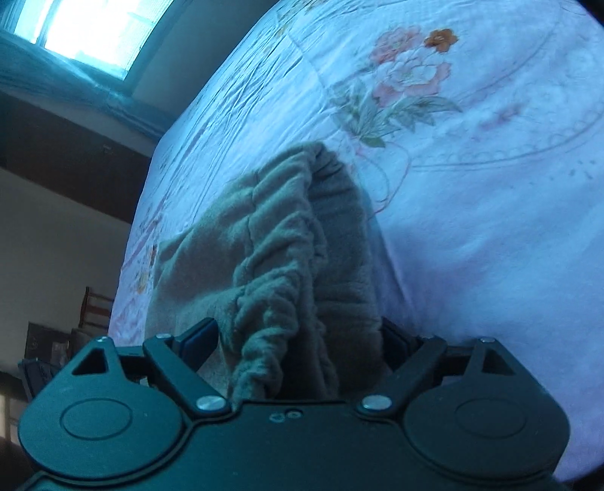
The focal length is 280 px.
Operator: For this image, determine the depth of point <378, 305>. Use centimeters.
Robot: 13.1 cm.
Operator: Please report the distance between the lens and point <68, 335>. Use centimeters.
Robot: 157.9 cm.
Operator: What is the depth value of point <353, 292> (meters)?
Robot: 0.123 m.
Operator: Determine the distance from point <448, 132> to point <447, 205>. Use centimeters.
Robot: 4.8 cm.
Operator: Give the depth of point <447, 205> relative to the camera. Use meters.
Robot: 0.127 m.
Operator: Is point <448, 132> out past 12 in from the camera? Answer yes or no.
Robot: No.
